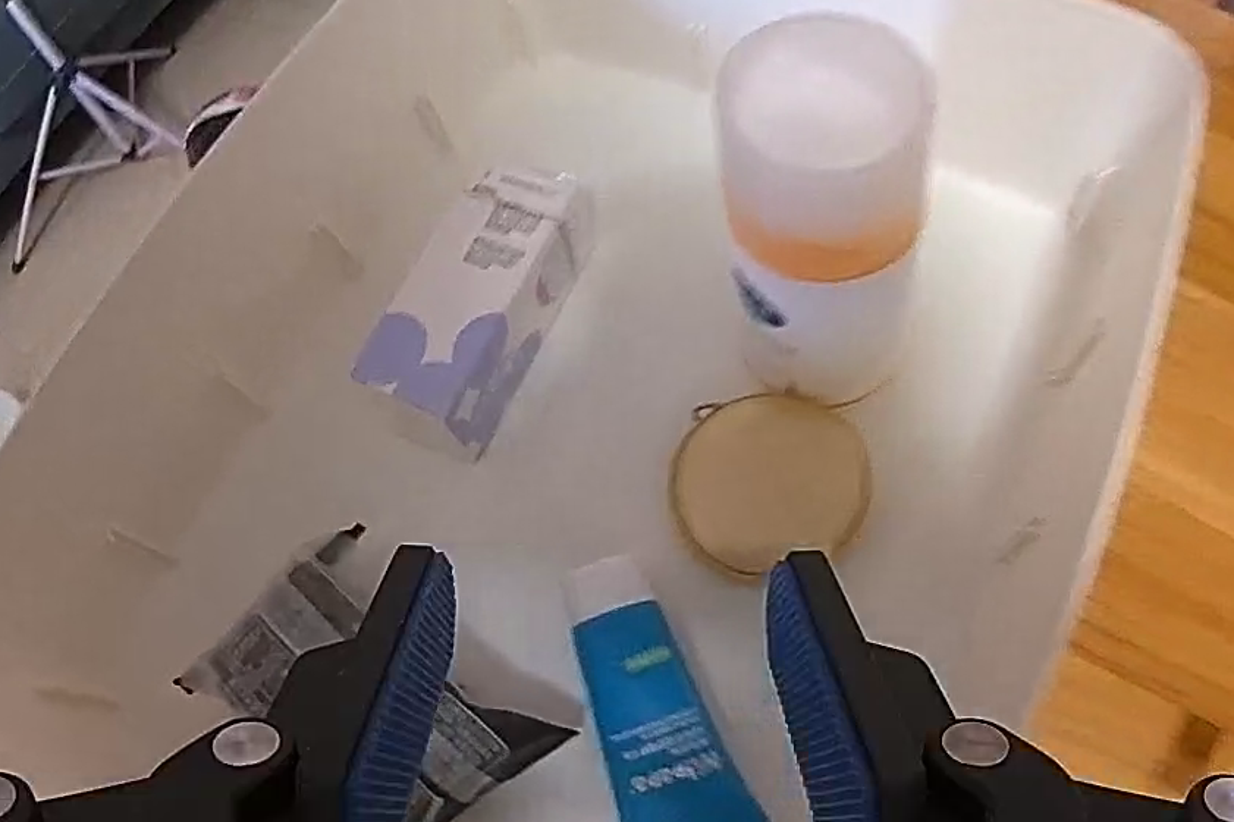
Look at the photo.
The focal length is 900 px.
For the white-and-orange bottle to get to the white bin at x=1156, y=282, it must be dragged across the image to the right.
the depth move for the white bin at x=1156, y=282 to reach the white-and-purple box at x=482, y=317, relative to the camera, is farther
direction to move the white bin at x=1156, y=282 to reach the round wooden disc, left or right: left
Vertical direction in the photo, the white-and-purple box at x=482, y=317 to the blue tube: down.
